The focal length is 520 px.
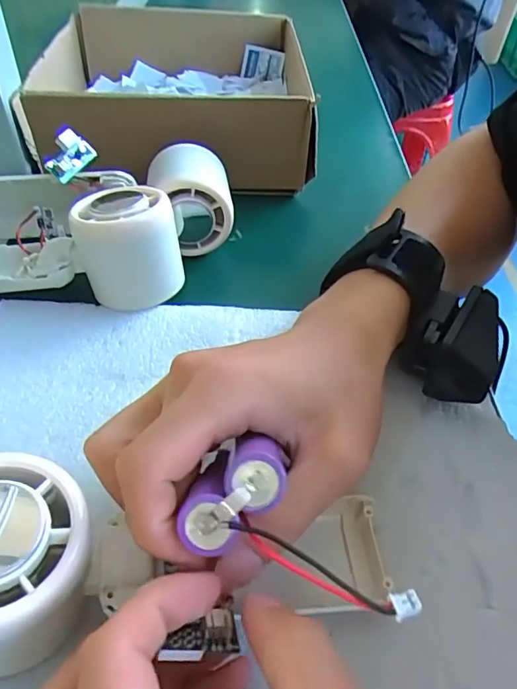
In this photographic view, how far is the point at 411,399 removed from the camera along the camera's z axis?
0.271 metres

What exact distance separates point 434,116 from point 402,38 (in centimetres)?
22.8

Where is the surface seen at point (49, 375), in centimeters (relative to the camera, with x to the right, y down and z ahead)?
(-10.6, 1.6, 26.4)

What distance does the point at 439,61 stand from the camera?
3.929 feet

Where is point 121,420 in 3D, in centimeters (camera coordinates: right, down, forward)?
(-5.0, 2.8, 18.9)

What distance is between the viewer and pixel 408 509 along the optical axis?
0.224 meters

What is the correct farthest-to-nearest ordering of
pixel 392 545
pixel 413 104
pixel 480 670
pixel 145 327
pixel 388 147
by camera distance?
pixel 413 104
pixel 388 147
pixel 145 327
pixel 392 545
pixel 480 670

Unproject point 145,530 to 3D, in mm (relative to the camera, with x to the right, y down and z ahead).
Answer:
(-33, 54, 151)

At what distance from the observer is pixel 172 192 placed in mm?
315

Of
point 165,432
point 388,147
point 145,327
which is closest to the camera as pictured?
point 165,432

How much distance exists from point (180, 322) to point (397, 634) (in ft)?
0.599

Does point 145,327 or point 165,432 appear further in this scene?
point 145,327

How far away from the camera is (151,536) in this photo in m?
0.151

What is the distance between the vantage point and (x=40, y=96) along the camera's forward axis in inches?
13.38

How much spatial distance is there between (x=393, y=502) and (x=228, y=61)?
0.472 metres

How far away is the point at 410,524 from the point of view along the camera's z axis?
0.220 m

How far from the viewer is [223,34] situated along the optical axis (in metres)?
0.493

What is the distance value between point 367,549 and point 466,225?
0.186m

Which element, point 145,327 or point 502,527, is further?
point 145,327

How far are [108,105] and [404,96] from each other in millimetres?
1039

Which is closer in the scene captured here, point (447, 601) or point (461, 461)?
point (447, 601)

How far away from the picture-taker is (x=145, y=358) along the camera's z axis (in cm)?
27.3

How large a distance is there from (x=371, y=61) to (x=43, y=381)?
1178 mm
